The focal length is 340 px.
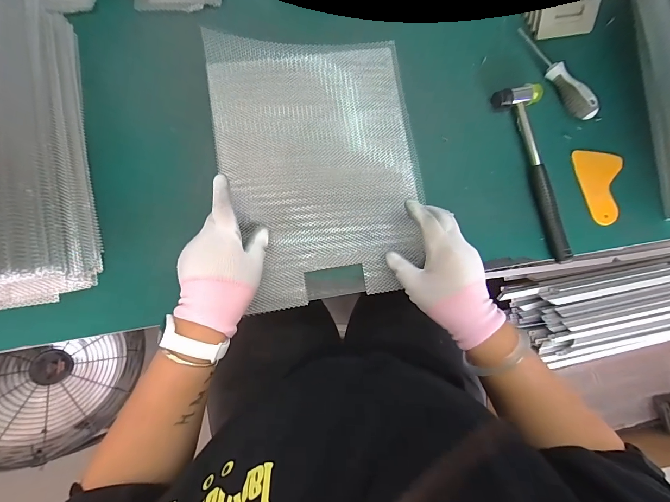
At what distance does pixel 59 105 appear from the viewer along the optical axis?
39.7 centimetres

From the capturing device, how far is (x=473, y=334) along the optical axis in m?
0.348

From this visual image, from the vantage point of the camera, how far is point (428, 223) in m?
0.373

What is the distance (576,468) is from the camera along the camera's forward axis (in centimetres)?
24.5

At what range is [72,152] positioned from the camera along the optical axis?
1.322ft

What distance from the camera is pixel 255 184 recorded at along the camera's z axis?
1.392ft

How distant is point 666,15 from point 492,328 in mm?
465

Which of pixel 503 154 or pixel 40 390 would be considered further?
pixel 40 390

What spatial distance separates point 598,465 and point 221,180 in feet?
1.355

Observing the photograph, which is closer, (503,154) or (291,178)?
(291,178)

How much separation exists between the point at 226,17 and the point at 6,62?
0.970 ft

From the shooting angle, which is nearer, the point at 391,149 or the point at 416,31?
the point at 391,149

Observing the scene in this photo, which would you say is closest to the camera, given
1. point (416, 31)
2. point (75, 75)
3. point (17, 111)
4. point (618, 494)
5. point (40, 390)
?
point (618, 494)

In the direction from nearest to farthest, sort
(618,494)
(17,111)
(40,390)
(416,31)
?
(618,494) < (17,111) < (416,31) < (40,390)

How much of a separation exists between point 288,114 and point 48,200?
0.285 metres

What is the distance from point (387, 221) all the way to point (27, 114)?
413 millimetres

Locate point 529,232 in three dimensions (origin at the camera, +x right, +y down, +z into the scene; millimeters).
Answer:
(270, -26, 466)

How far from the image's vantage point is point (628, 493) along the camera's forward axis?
219mm

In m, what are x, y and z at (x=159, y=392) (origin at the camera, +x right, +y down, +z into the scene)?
(-0.169, 0.137, 0.325)

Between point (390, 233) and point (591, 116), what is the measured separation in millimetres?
321

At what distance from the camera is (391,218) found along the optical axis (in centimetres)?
43.6

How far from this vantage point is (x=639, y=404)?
2.881 feet

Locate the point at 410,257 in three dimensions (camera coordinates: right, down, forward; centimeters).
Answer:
(9.3, 0.8, 41.3)
